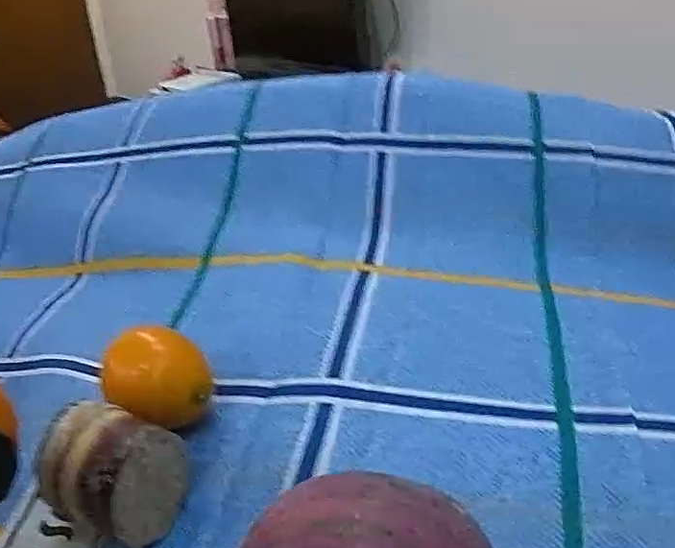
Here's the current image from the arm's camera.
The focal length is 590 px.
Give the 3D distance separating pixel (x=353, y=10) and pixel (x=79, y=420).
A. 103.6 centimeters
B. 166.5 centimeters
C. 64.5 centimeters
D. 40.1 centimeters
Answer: B. 166.5 centimeters
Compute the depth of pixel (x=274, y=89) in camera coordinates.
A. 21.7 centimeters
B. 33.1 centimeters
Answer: B. 33.1 centimeters
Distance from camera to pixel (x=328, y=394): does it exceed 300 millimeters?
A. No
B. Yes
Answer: A. No
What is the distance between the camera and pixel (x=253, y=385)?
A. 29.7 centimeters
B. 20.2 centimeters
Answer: B. 20.2 centimeters
